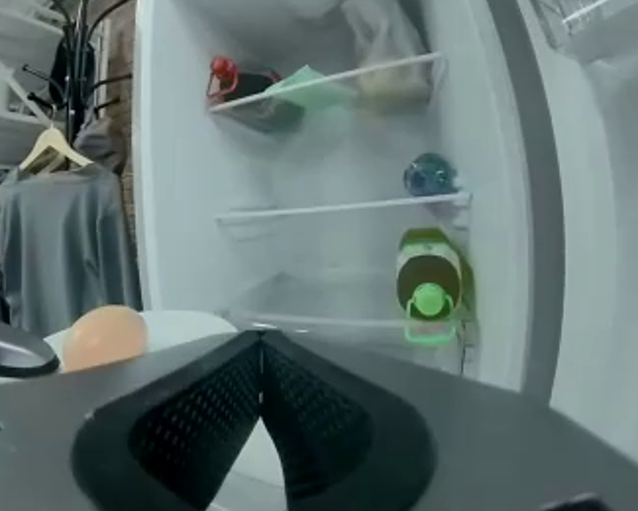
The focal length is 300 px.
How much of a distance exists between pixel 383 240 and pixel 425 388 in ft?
2.142

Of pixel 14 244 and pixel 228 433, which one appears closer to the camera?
pixel 228 433

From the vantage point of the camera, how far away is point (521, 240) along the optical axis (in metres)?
0.234

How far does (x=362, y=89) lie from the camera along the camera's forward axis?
51.2 centimetres

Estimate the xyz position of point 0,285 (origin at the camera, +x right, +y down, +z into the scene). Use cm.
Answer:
(-81.9, 12.9, 53.2)

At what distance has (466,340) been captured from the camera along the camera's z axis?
0.391 m

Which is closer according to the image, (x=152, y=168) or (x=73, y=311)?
(x=152, y=168)

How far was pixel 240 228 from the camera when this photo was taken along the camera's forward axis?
58.4 cm

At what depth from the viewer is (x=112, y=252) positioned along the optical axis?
544mm

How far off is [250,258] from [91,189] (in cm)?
40.0

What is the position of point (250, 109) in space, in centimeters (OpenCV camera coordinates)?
(-12.6, -27.6, 50.8)

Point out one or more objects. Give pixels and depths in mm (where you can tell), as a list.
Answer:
- egg [106,340]: 144 mm
- plate [193,333]

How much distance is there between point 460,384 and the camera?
0.081 meters

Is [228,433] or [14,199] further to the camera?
[14,199]

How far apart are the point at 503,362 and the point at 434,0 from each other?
18.42 inches

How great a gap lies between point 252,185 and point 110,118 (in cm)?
42.8

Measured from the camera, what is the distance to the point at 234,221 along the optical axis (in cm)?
56.5

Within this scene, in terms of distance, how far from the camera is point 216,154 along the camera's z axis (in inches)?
19.72
